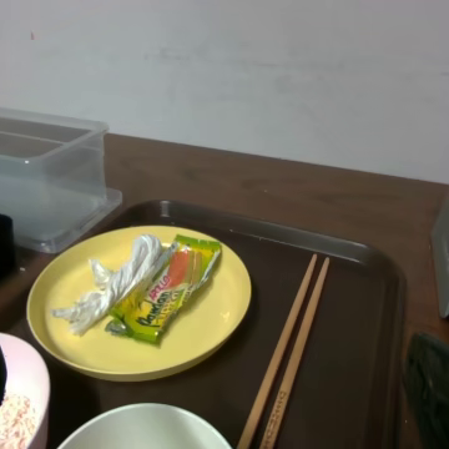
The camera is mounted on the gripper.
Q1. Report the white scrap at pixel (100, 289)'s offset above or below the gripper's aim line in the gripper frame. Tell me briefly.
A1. Move 5.2 in down.

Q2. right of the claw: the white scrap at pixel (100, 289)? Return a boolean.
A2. false

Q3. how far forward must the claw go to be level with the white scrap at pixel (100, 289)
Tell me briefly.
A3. 9.1 in.

